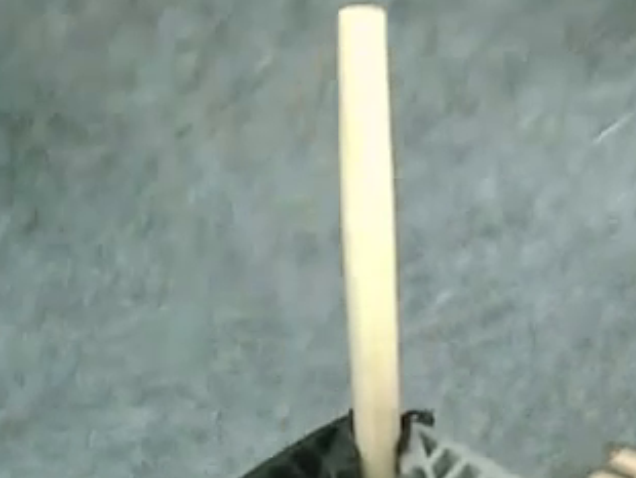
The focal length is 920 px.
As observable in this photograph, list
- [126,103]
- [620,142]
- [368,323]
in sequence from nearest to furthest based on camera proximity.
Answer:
1. [368,323]
2. [620,142]
3. [126,103]

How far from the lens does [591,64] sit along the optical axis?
0.23 meters

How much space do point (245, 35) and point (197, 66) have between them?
1.5 cm

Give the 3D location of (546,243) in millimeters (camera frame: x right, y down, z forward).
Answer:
(59, 1, 235)

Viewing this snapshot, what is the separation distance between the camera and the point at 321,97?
9.57 inches

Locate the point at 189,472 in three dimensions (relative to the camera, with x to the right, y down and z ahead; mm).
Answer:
(-36, 66, 261)

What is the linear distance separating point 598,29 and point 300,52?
7.5 centimetres

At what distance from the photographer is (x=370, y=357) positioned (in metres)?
0.13

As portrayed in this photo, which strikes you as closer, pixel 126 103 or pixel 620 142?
pixel 620 142

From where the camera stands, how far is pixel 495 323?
23.9 cm

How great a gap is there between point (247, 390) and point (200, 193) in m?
0.06

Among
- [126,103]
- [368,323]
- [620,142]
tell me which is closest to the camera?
[368,323]

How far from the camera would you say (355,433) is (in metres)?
0.13

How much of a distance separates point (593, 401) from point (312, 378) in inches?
2.97

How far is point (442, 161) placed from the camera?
23.8 cm

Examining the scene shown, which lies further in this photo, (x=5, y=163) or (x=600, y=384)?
(x=5, y=163)

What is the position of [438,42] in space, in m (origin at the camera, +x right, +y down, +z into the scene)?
(0.030, -0.049, 0.236)

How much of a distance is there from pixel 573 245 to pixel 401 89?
0.06 m

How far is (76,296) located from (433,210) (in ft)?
0.33

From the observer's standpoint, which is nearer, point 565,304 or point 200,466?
point 565,304

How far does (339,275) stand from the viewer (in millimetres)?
247

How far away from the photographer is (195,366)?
25.8 cm

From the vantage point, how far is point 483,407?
0.24 meters
